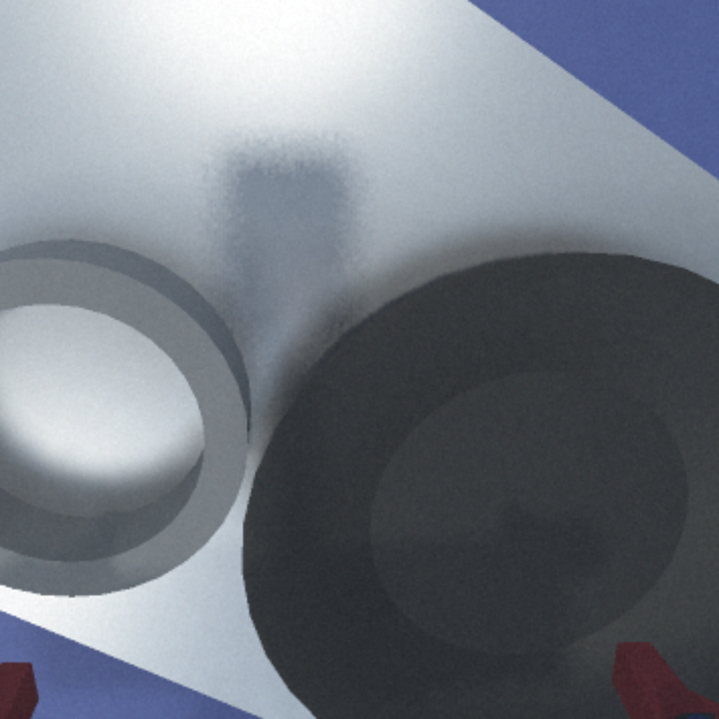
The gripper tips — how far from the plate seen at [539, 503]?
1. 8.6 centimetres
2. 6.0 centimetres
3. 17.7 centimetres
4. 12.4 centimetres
4
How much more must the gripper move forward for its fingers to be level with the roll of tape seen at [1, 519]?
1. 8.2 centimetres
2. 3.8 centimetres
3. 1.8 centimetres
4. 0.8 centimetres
1
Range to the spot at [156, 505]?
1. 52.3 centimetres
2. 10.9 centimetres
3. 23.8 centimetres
3
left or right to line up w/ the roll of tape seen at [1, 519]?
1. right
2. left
2
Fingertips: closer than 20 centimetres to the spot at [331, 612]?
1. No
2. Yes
2
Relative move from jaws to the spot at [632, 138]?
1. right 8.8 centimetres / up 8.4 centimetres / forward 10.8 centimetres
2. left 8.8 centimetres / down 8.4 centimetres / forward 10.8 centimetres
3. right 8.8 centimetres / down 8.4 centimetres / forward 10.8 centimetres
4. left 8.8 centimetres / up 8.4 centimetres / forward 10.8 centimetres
1
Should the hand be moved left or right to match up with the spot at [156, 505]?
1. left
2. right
1
